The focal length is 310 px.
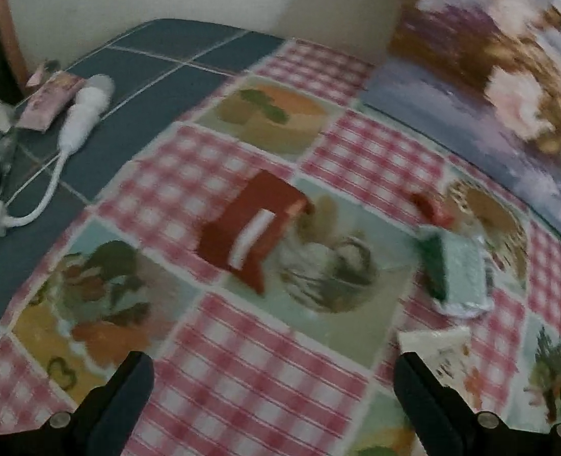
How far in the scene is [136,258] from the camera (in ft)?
0.68

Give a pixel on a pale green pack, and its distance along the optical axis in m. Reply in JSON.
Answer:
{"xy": [461, 276], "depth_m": 0.196}

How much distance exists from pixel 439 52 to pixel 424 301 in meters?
0.25

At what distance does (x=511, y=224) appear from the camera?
26.6cm

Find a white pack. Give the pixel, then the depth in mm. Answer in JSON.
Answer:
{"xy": [446, 360], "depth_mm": 171}

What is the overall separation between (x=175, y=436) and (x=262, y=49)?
1.486 ft

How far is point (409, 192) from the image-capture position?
26.5cm

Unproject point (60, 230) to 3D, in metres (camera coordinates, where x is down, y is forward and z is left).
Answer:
(-0.004, 0.214, 0.182)

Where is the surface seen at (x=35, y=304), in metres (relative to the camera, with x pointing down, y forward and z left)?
(0.051, 0.178, 0.185)

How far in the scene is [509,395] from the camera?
17.2 cm

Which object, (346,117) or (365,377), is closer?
(365,377)

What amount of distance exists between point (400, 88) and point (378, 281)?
0.22m

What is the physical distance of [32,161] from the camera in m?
0.25

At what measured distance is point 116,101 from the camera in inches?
12.21

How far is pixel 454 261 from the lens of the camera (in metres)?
0.20

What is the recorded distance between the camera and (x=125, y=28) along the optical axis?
1.700 ft

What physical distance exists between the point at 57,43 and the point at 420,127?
3.170 ft

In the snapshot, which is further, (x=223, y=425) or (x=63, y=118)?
(x=63, y=118)

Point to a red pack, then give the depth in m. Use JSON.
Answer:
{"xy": [260, 230], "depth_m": 0.200}
